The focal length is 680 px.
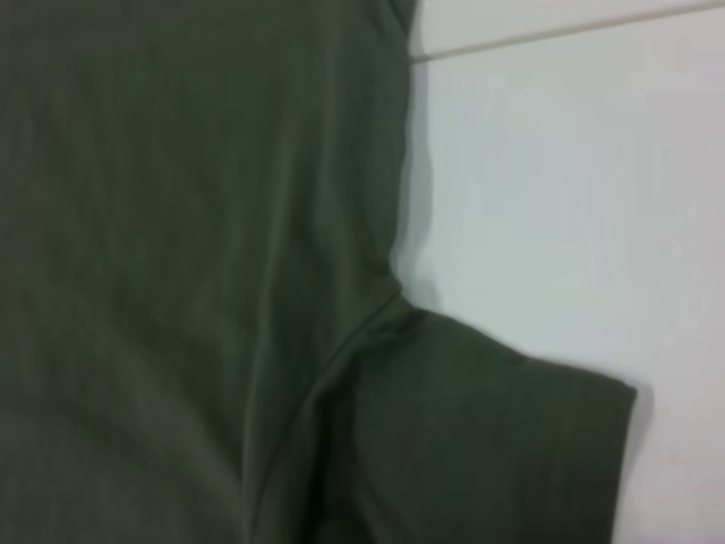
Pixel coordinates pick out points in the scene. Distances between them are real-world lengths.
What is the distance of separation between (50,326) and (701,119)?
10.93 inches

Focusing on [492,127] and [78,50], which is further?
[78,50]

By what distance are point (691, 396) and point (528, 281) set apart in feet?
0.21

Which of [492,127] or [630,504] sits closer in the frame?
[630,504]

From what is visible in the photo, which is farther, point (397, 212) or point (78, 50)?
point (78, 50)

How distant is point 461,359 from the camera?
0.24 meters

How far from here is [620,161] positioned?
0.856 feet

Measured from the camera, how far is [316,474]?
237 millimetres

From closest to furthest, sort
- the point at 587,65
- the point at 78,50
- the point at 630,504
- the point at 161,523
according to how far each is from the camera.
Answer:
the point at 630,504 < the point at 161,523 < the point at 587,65 < the point at 78,50

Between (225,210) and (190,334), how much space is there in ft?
0.19

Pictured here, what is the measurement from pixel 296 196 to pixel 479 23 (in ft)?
0.38

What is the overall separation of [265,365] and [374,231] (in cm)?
6.8

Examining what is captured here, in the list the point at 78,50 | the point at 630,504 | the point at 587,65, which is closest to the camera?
the point at 630,504

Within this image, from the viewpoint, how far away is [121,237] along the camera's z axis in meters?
0.31

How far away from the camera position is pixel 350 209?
0.926 feet

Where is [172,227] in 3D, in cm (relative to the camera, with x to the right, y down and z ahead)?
(-8.8, -2.1, 30.6)

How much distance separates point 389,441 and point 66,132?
23.9 centimetres

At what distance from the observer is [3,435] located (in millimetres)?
282

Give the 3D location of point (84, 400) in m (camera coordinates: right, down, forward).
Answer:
(-0.115, 0.051, 0.278)

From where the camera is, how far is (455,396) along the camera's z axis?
23.7 centimetres

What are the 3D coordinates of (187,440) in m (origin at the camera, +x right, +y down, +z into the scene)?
(-0.067, 0.062, 0.256)

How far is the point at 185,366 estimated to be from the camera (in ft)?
0.89

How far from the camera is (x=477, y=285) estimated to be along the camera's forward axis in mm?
256
